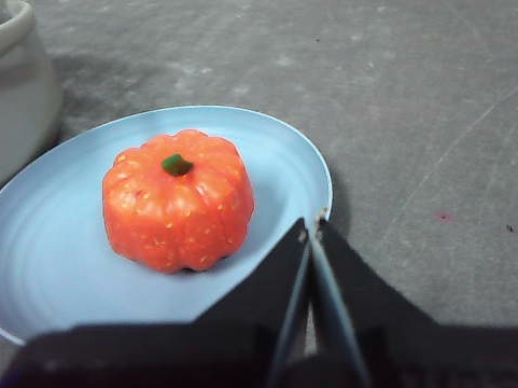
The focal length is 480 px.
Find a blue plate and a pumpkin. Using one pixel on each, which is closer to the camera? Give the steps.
Blue plate: at (45, 272), depth ~ 26.9 cm
Pumpkin: at (177, 192), depth ~ 24.0 cm
Compare the depths: 24.0 < 26.9
Answer: pumpkin
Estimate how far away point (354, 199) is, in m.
0.309
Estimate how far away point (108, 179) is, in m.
0.253
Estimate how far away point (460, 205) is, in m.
0.300
